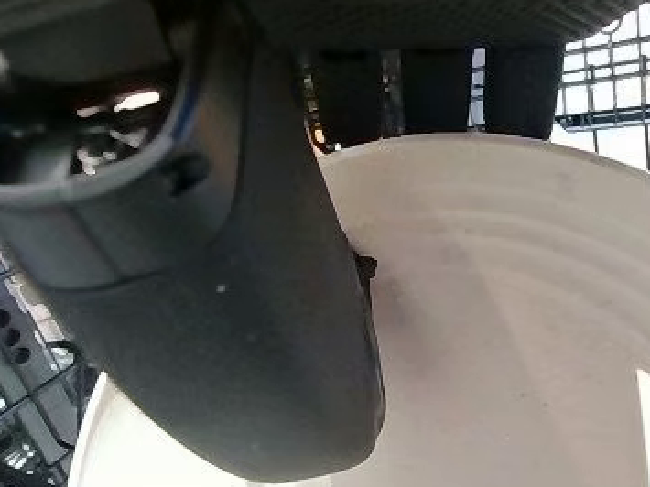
Quick one: depth of the spot at (407,447) in cm? 13.2 cm.
Quick one: depth of the spot at (231,400) in cm? 7.7 cm.
Quick one: depth of the spot at (88,48) in cm? 5.4 cm.
Quick one: depth of the spot at (376,215) in cm? 11.4 cm.
Quick one: depth of the spot at (292,204) in cm? 6.7 cm.
